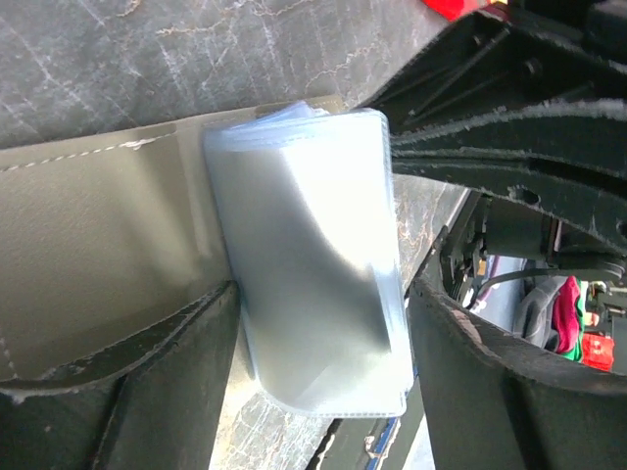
(1) What depth does the camera see the surface at (360, 346) at? Use millimeters. Roughly is fine. Spell it out.
Solution: one hundred forty-one millimetres
(2) When you look at this photo, can you tell me which of the two, the surface at (526, 174) or the surface at (475, 275), is positioned farther away from the camera that took it?
Solution: the surface at (475, 275)
(3) Could you estimate how far the surface at (562, 154) is from the camera? Use millimeters. Roughly is fine. Spell it out.
Solution: one hundred twenty-one millimetres
(4) From where this photo was taken, how far away is the surface at (517, 132)? Use millimeters. Roughly is fine. Spell it out.
Solution: one hundred twenty-five millimetres
(5) How far is the surface at (517, 132) from the surface at (526, 174)? Use millimeters. Roughly is fine. Spell it out.
Solution: seventeen millimetres
(6) Any idea how far the surface at (475, 275) is from the surface at (360, 346)? Use millimeters. Roughly is fine. Spell it out.
Solution: two hundred ninety-five millimetres
(7) The surface at (583, 78) is how far from the camera? Use millimeters. Roughly is fine. Spell it out.
Solution: one hundred twenty-two millimetres
